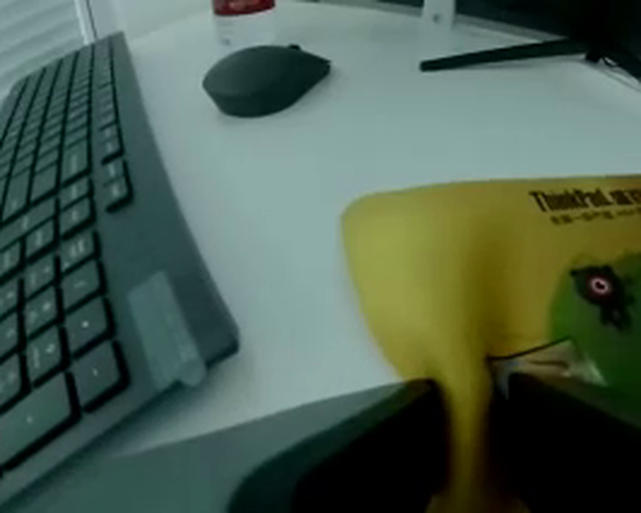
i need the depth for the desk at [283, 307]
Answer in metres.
The camera is 0.144 m from the desk at [283, 307].

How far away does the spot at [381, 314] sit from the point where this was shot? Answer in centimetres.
13.0 cm, roughly.

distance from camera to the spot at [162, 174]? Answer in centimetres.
It's about 16.8 cm away.

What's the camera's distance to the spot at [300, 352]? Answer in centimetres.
It's about 13.0 cm away.

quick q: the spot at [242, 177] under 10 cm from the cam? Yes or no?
no

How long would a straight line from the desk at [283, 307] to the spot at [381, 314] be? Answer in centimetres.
3.8 cm

